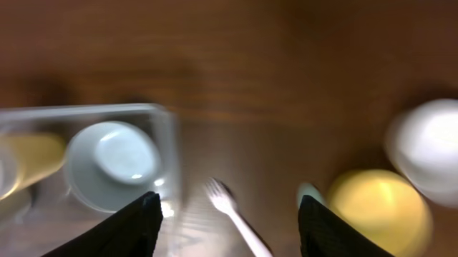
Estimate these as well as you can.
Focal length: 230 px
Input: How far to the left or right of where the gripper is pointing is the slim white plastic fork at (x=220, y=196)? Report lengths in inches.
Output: 0.5 in left.
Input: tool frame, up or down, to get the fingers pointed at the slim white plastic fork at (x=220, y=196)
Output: Down.
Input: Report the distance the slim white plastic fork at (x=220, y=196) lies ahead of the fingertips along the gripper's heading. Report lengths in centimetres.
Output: 20.2 cm.
